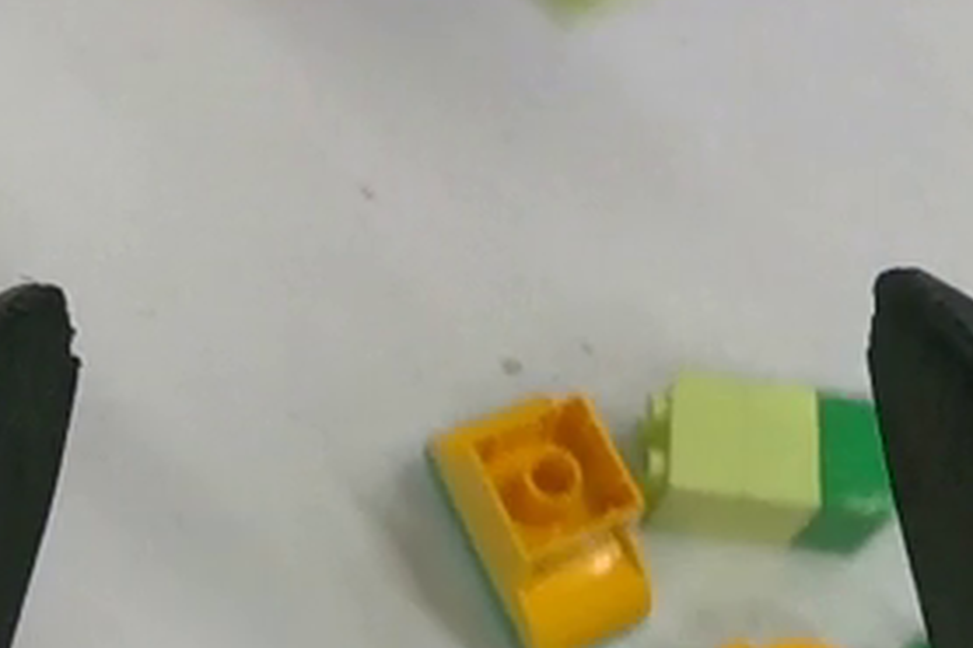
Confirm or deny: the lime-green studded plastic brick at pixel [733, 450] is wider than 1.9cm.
Yes
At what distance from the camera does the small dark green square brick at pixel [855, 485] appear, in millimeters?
348mm from the camera.
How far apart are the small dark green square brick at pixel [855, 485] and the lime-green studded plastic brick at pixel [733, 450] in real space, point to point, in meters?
~0.032m
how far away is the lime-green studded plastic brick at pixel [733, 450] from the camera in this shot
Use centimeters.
It's roughly 34.9cm from the lens.
